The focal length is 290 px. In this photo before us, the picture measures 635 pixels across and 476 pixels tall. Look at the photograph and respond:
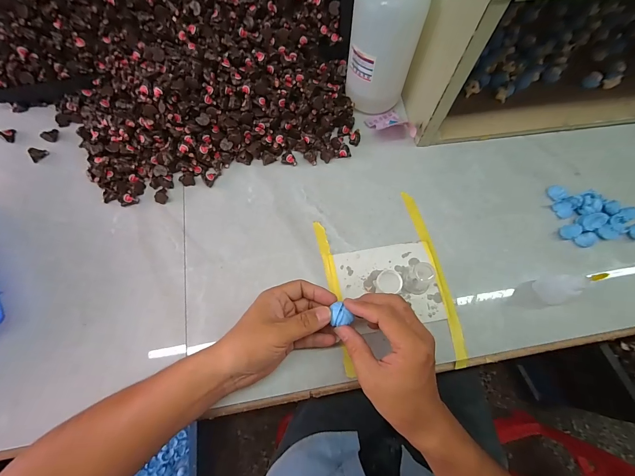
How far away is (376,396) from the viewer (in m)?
0.279

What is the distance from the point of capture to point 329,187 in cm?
44.4

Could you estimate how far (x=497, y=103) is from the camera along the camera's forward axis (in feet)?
1.574

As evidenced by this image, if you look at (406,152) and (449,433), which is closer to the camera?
(449,433)

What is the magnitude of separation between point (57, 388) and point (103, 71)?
1.482 feet

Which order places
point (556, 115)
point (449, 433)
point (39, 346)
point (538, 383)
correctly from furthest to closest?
point (538, 383), point (556, 115), point (39, 346), point (449, 433)

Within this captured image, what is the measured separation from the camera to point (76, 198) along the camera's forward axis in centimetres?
43.4

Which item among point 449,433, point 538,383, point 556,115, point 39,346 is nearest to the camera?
point 449,433

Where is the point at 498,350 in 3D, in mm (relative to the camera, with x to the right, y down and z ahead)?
(223, 138, 361)

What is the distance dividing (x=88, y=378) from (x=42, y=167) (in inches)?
12.96

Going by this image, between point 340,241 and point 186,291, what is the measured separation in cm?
21.7

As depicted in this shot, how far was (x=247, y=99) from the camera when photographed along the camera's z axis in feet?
1.434

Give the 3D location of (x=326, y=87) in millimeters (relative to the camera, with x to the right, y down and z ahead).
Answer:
(15, -239, 467)

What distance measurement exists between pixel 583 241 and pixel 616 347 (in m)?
0.528

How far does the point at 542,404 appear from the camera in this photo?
0.906m

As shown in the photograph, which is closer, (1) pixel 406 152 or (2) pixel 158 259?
(2) pixel 158 259

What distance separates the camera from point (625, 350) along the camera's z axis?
27.43 inches

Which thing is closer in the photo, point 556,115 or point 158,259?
point 158,259

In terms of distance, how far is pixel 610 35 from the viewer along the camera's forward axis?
0.501 meters

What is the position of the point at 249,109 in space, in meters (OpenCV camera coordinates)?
(-0.101, -0.190, 0.435)

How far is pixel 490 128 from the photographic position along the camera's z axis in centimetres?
46.9

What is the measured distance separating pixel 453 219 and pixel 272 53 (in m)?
0.360

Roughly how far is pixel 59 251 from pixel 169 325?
192 millimetres
